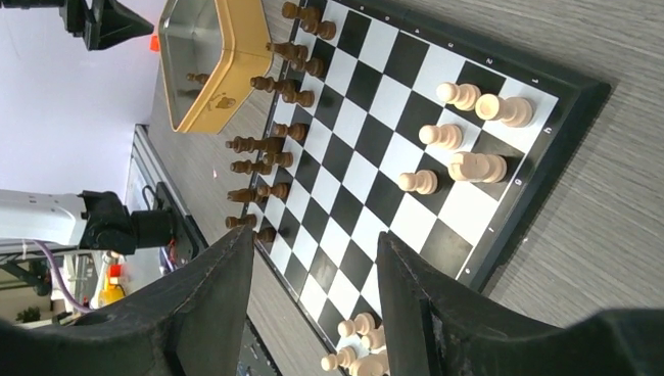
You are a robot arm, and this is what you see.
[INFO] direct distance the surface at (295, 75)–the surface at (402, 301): 35.2 cm
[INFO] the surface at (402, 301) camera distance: 9.8 cm
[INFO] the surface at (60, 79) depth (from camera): 80.2 cm
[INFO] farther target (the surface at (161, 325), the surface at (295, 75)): The surface at (295, 75)
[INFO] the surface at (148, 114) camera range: 92.8 cm
